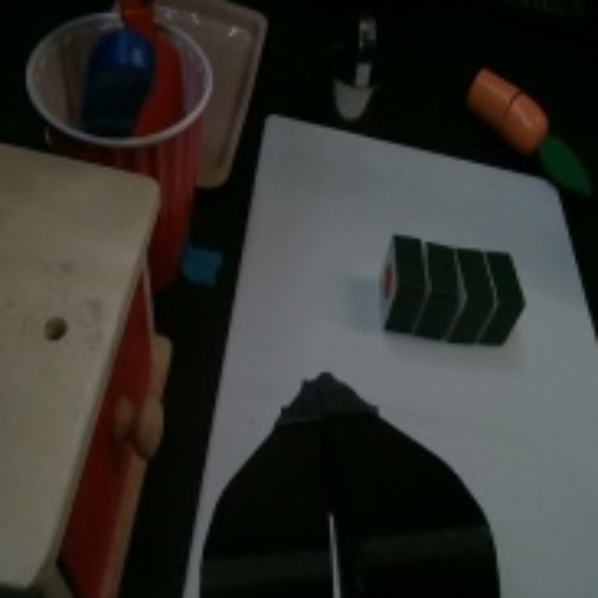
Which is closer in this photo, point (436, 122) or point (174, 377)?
point (174, 377)

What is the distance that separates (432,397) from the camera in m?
0.33

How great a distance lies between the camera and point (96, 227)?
0.746 ft

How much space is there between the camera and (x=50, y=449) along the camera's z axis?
177mm

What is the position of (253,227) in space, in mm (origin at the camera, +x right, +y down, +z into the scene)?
(-35, -41, 388)

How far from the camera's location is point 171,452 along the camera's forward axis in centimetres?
29.4

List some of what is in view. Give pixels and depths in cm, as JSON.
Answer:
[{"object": "sushi roll", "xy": [452, 285], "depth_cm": 33.3}, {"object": "white board", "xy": [527, 459], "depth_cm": 31.9}]

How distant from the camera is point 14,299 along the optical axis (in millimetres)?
204

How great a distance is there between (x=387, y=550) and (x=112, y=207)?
0.20 meters

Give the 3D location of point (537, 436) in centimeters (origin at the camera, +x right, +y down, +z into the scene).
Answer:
(15.9, 6.8, 32.8)

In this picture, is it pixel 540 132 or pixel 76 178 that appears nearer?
pixel 76 178

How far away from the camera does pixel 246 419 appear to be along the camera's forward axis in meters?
0.31

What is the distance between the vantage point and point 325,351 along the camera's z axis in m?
0.34

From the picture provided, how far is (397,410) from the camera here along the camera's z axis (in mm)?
324

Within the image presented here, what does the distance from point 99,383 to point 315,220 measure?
23.7 cm

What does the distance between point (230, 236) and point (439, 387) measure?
0.17m

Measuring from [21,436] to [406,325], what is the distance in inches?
9.61

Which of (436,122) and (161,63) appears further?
(436,122)
